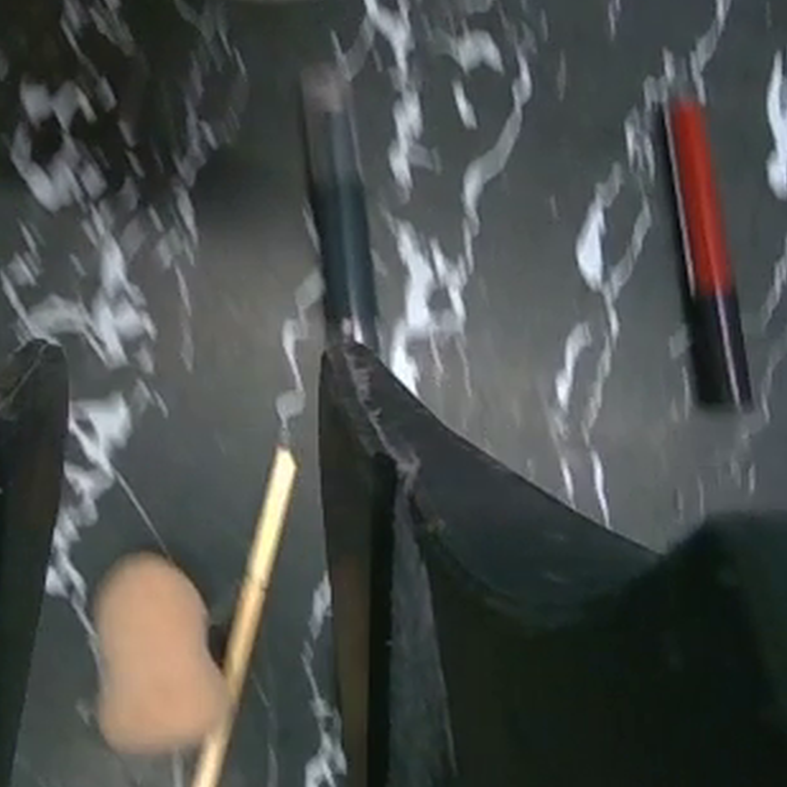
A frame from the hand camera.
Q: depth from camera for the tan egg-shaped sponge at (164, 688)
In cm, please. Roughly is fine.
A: Maybe 31 cm.
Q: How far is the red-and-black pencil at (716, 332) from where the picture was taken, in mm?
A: Approximately 355 mm.
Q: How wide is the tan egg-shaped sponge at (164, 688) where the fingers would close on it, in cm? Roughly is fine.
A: Maybe 3 cm.
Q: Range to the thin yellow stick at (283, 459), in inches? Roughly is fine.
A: It's 14 in away.
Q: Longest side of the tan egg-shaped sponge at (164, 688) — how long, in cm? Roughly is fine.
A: About 5 cm, I think.
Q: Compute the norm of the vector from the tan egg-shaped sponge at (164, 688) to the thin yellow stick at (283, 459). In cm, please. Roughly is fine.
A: Close to 8 cm.
